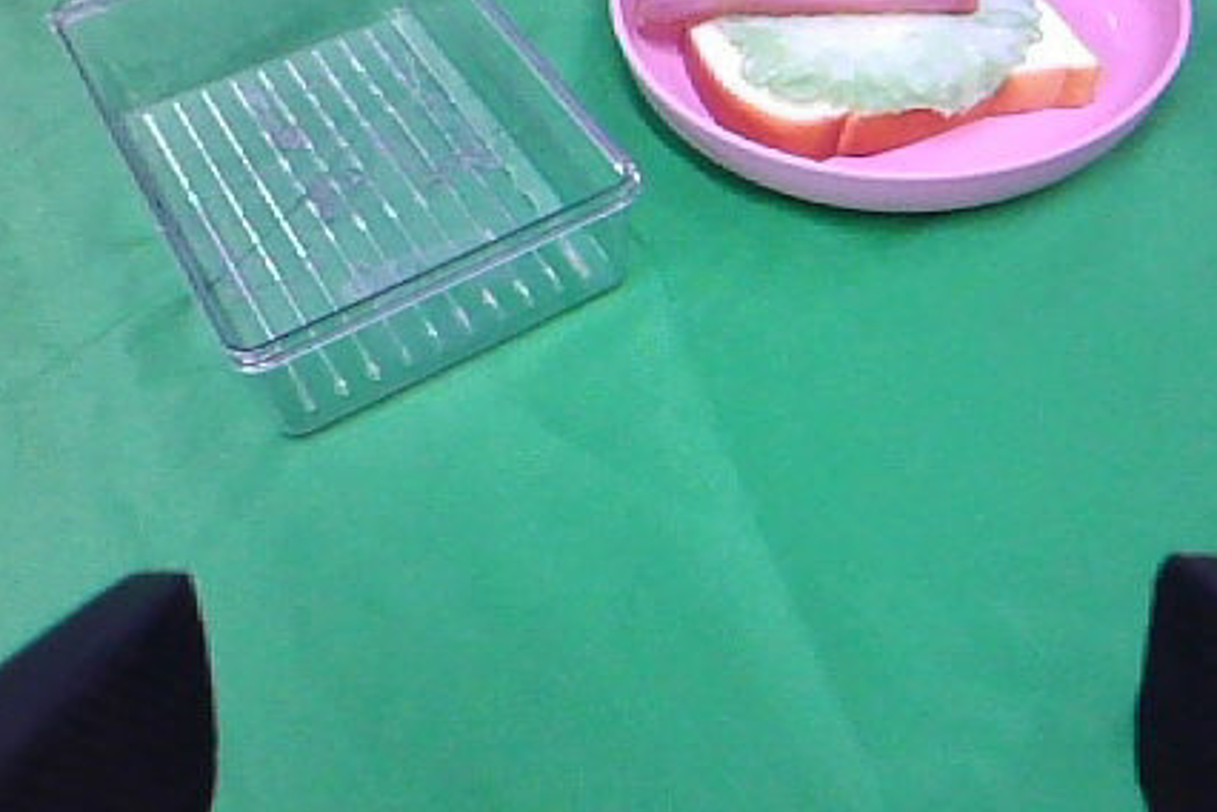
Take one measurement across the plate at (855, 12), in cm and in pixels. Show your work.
True size ≈ 20.7 cm
Edges: (612, 12), (1189, 12)
Size in pixels = 1189 − 612 = 577 px
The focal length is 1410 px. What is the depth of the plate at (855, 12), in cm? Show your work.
Depth = focal length × true size / size in pixels = 1410 × 20.7 / 577 = 50.6 cm
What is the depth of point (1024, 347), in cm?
44.8
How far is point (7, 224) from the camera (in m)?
0.494
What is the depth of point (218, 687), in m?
0.381
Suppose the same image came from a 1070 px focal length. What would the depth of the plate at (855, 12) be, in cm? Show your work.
Depth = focal length × true size / size in pixels = 1070 × 20.7 / 577 = 38.4 cm
